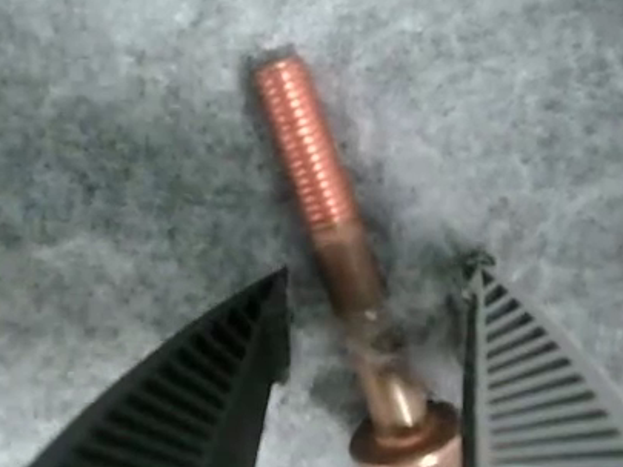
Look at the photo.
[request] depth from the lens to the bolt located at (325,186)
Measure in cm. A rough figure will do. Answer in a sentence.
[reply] The camera is separated from the bolt located at (325,186) by 11 centimeters.
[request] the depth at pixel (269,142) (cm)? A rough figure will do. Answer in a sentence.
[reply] The range from the camera to pixel (269,142) is 11 centimeters.
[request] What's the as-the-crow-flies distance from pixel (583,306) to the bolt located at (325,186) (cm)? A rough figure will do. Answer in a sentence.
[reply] Measured point to point, pixel (583,306) and the bolt located at (325,186) are 5 centimeters apart.
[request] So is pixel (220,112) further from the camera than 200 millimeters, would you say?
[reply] no
